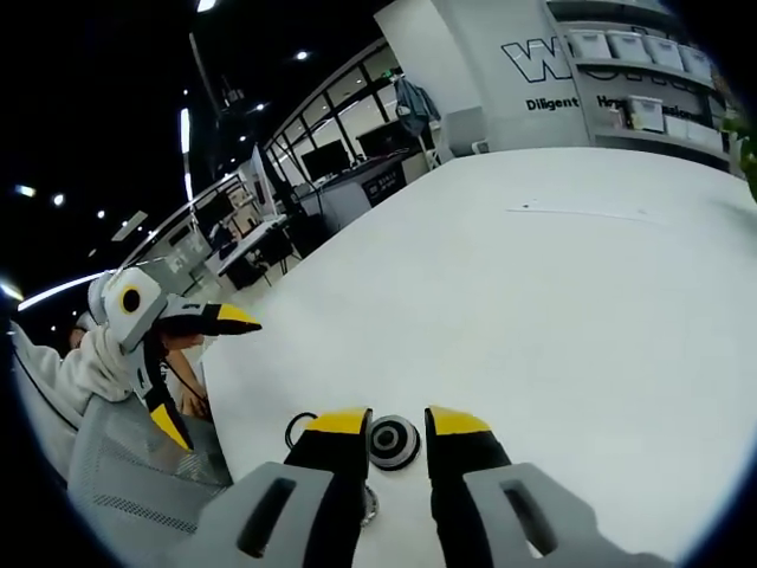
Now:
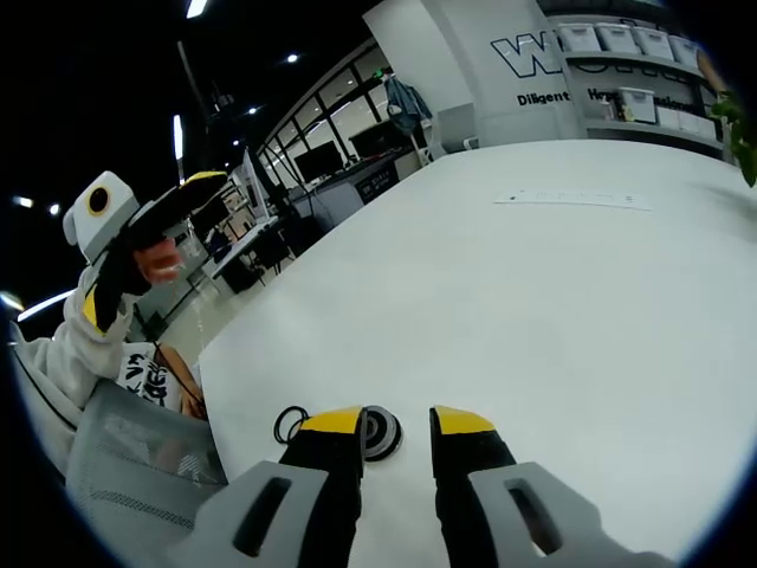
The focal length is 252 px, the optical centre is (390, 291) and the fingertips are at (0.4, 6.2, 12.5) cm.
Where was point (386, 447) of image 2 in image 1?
[406, 458]
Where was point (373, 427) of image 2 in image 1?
[393, 438]
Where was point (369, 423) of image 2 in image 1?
[388, 432]
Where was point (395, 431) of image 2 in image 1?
[415, 442]
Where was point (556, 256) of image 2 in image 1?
[567, 267]
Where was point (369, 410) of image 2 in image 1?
[387, 418]
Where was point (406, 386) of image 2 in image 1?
[408, 389]
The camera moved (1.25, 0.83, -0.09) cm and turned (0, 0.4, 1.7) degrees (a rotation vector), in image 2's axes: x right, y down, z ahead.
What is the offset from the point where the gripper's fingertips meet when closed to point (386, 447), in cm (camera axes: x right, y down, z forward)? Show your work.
In image 1: (406, 458)
Lens distortion: too large to triangulate
Estimated depth ~ 14.8 cm
Right of the camera ~ -0.3 cm
Down from the camera ~ 10.6 cm
From the fingertips = (right, down, depth) - fingertips = (-0.3, 10.6, 14.8) - (0.4, 6.2, 12.5) = (-0.7, 4.4, 2.3) cm
Between the fingers? no
